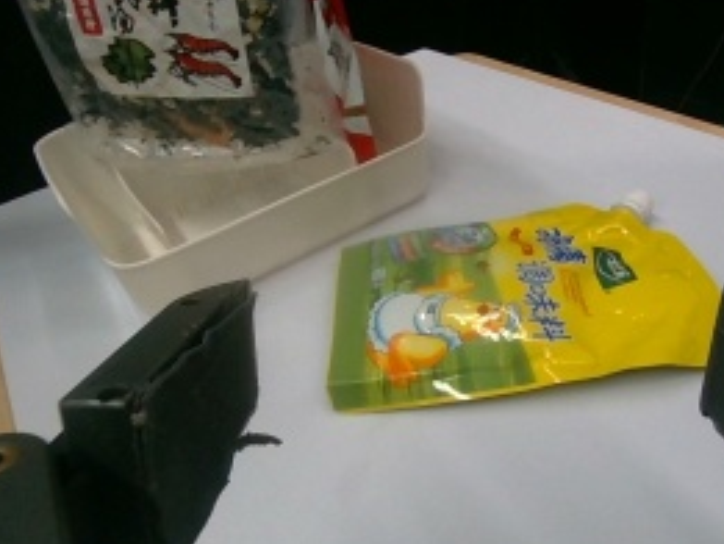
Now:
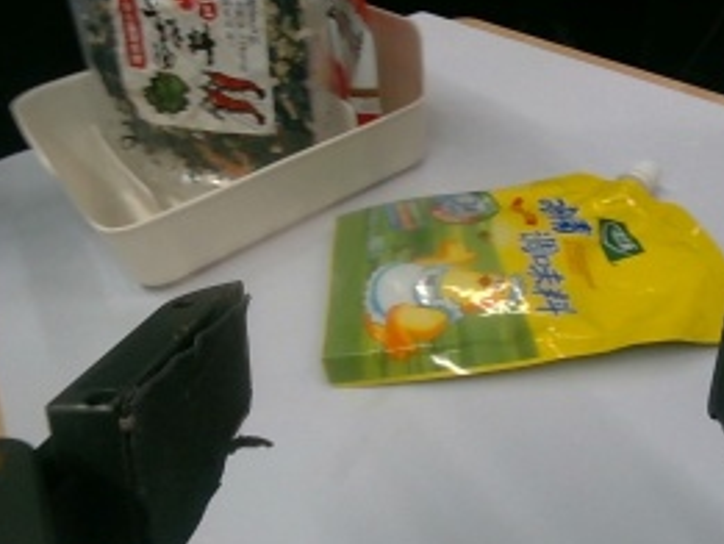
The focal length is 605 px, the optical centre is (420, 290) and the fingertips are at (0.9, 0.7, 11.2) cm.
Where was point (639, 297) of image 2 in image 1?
[632, 323]
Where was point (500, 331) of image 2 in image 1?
[498, 357]
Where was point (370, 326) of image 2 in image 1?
[373, 353]
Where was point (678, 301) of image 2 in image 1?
[669, 326]
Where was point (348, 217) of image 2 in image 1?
[352, 249]
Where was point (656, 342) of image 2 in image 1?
[647, 367]
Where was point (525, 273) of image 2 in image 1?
[522, 301]
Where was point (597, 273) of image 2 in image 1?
[591, 300]
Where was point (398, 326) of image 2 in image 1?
[399, 353]
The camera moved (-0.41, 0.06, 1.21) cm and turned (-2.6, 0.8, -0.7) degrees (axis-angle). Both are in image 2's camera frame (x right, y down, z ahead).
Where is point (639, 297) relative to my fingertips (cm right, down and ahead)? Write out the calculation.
Same point in image 1: (632, 323)
Lens distortion: small
With the camera's turn undone = (632, 323) rotated by (2.6, -0.8, 0.7) degrees = (622, 298)
Parallax in x = 622 - 639 = -17 px
Pixels from centre = 622 - 420 = 202 px
Depth = (focal length · move right - pixels from centre · move ahead) / parallax = (605 · (-0.41) - 202 · 1.21) / (-17) = (-248.05 - 244.42) / (-17) = -492.47 / (-17) = 29.0 cm
Right of the camera = (x - centre x) · depth / focal length = (639 - 420) · 29.0 / 605 = 10.5 cm
Down from the camera = (y - centre y) · depth / focal length = (297 - 290) · 29.0 / 605 = 0.3 cm
From the fingertips = (right, down, depth) - fingertips = (10.5, 0.3, 29.0) - (0.9, 0.7, 11.2) = (9.6, -0.4, 17.8) cm
If I closed now, would that point be between the fingertips? no
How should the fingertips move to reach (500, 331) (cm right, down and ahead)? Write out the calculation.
Same point in image 1: (498, 357)
Lens distortion: small
With the camera's turn undone = (498, 357) rotated by (2.6, -0.8, 0.7) degrees = (488, 330)
Parallax in x = 488 - 500 = -12 px
Pixels from centre = 488 - 420 = 68 px
Depth = (focal length · move right - pixels from centre · move ahead) / parallax = (605 · (-0.41) - 68 · 1.21) / (-12) = (-248.05 - 82.28) / (-12) = -330.33 / (-12) = 27.5 cm
Right of the camera = (x - centre x) · depth / focal length = (500 - 420) · 27.5 / 605 = 3.6 cm
Down from the camera = (y - centre y) · depth / focal length = (331 - 290) · 27.5 / 605 = 1.9 cm
From the fingertips = (right, down, depth) - fingertips = (3.6, 1.9, 27.5) - (0.9, 0.7, 11.2) = (2.7, 1.2, 16.3) cm
If I closed now, would that point be between the fingertips? no
